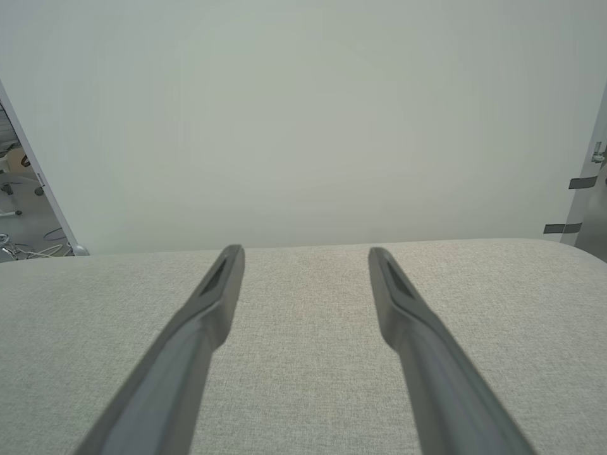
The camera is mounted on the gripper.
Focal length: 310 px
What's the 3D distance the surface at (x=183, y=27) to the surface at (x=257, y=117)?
Best guess: 0.201 meters.

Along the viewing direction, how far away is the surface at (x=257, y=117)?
It's 0.598 meters away.

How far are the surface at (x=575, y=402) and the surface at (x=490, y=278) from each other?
The distance is about 0.163 meters.

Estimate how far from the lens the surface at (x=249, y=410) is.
Close to 0.243 meters.

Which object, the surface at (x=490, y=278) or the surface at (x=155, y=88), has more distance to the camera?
The surface at (x=155, y=88) is deeper.

